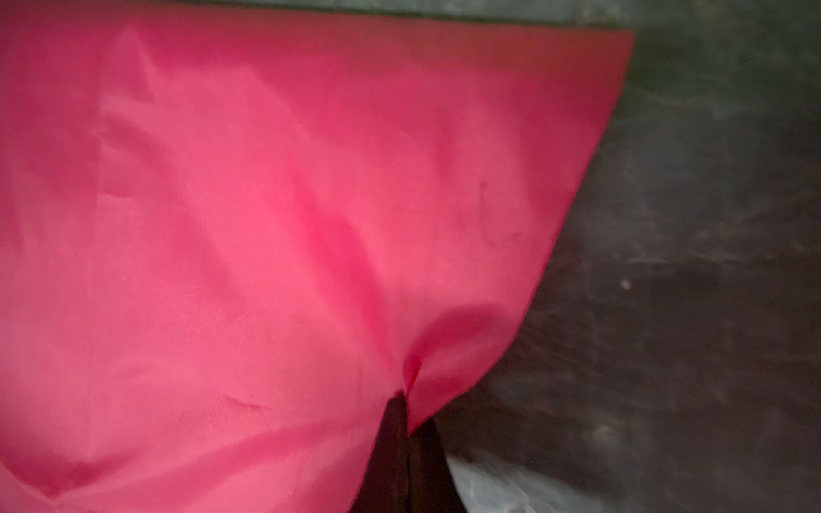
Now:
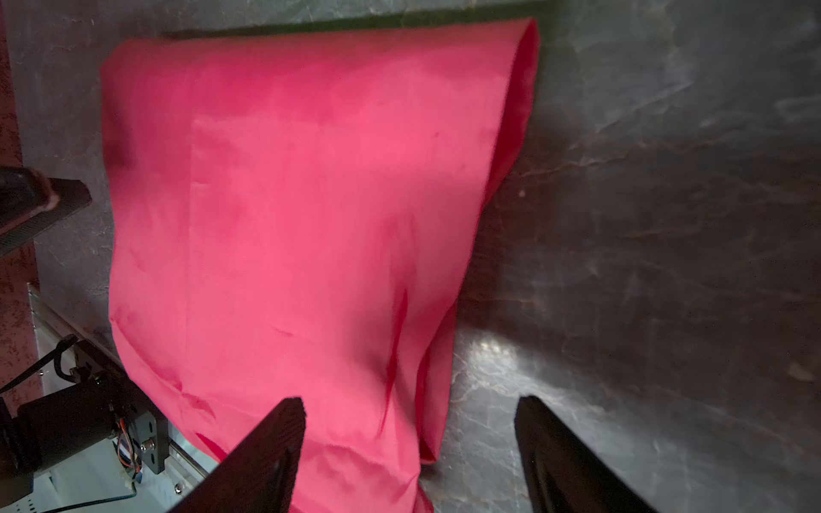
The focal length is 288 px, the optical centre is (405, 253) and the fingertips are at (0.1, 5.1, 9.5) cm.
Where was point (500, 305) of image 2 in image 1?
[582, 424]
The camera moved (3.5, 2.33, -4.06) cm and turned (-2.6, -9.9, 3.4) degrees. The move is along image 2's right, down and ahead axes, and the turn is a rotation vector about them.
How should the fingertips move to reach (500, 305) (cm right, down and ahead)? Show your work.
Same point in image 1: (582, 424)
Lens distortion: small
With the camera's turn undone = (582, 424) rotated by (2.6, 9.9, -3.4) degrees = (664, 415)
Parallax in x = 664 - 500 = 164 px
Pixels from centre = 664 - 405 = 259 px
Depth = (focal length * move right - pixels from centre * move ahead) / parallax = (288 * 3.5 - 259 * (-4.06)) / 164 = (1008 - (-1051.54)) / 164 = 2059.54 / 164 = 12.6 cm
Right of the camera ~ 4.2 cm
Down from the camera ~ 2.1 cm
Offset = (right, down, depth) - fingertips = (4.2, 2.1, 12.6) - (0.1, 5.1, 9.5) = (4.1, -3.0, 3.1) cm
Between the fingers? no
